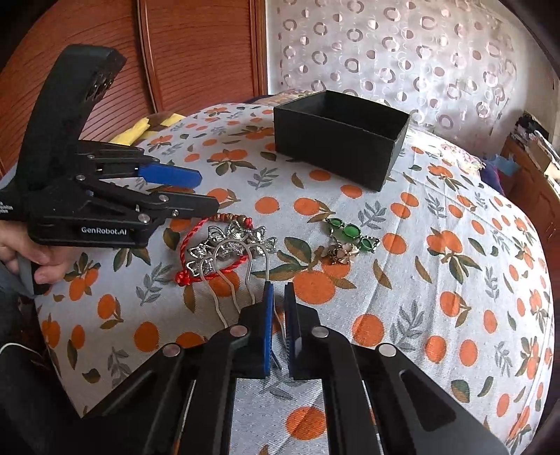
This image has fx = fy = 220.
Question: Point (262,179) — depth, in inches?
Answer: Approximately 8.1 inches.

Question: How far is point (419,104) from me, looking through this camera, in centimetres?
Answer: I'd estimate 134.1 centimetres.

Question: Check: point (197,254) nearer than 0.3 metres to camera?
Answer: Yep.

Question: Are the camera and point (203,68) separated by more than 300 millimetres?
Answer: Yep.

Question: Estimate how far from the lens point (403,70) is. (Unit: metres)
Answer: Point (403,70) sits about 1.199 metres away.

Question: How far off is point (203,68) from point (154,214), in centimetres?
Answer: I get 105.1 centimetres.

